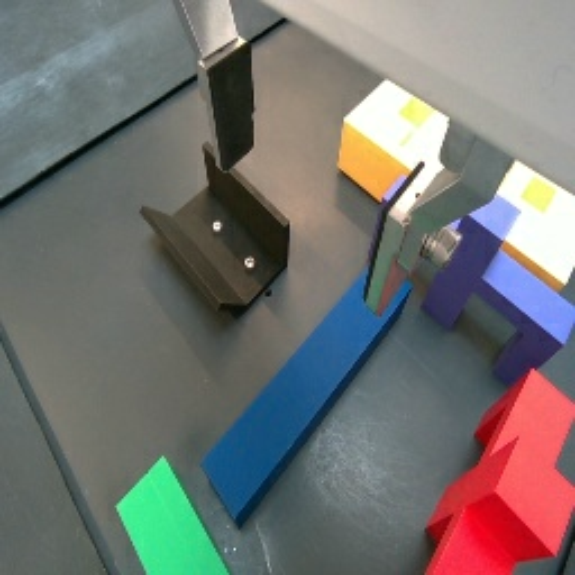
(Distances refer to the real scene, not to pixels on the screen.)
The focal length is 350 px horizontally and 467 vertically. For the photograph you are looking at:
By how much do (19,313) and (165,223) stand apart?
151 millimetres

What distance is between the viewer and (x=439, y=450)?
0.913 feet

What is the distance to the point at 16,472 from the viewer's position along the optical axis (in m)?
0.24

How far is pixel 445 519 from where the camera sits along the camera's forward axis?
0.23 metres

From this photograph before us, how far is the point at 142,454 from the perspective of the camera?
0.28m

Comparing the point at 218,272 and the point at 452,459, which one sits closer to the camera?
the point at 452,459

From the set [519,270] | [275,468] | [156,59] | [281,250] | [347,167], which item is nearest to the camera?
[275,468]

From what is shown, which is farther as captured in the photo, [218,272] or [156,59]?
[156,59]

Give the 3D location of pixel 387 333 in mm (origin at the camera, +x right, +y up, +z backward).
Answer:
(98, -32, -322)

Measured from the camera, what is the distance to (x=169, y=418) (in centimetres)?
28.8

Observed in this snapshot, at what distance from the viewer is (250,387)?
0.984ft

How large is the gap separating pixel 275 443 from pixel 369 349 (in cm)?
10.0

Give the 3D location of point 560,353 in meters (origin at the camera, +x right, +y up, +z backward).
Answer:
(0.253, -0.045, -0.315)

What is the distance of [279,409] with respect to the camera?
25.4cm

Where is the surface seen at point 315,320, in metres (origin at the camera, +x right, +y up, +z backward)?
(0.032, -0.023, -0.329)

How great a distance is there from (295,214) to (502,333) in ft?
0.72

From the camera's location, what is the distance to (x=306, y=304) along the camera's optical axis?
33.6 cm

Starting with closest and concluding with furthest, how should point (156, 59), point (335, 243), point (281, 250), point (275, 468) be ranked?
point (275, 468)
point (281, 250)
point (335, 243)
point (156, 59)

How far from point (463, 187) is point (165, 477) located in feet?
0.73

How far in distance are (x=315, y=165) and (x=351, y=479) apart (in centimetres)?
26.7

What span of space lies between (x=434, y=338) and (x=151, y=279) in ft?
0.90

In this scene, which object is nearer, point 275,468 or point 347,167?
point 275,468

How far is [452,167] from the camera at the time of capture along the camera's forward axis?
0.319 ft
